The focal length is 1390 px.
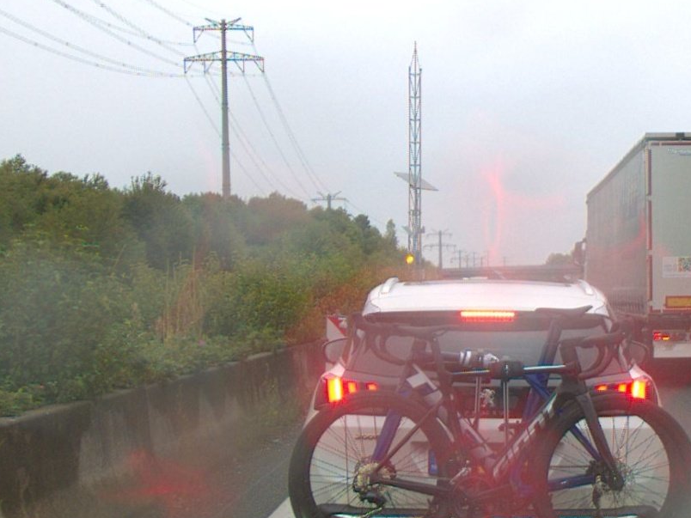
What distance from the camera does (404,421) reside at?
5748mm

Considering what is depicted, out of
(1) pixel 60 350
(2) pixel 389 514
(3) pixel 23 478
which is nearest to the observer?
(2) pixel 389 514

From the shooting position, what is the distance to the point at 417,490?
5.96 meters

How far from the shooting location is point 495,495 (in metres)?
5.40

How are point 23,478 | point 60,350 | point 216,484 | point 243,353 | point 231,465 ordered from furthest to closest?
point 243,353 → point 231,465 → point 216,484 → point 60,350 → point 23,478

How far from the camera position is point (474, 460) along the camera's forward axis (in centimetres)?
580

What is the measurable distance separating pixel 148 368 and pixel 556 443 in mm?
5313

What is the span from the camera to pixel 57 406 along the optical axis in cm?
894

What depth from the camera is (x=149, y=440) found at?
10.3 m

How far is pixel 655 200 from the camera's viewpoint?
22.2 metres

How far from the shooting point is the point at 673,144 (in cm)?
2223

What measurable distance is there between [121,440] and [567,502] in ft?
14.4

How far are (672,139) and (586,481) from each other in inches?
683

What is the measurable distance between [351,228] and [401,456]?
12.5m

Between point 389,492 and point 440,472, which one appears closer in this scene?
point 389,492

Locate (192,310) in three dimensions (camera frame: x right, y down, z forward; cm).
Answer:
(-183, 60, 1706)

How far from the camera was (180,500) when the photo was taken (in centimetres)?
1023

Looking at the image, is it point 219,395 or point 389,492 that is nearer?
point 389,492

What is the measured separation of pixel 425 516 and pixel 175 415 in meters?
5.65

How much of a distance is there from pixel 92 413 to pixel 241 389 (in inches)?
200

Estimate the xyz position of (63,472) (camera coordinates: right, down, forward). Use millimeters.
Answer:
(-1629, 1182, 8320)

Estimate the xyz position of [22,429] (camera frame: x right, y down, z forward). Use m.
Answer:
(-1.72, 0.87, 7.70)

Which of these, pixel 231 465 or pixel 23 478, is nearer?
pixel 23 478
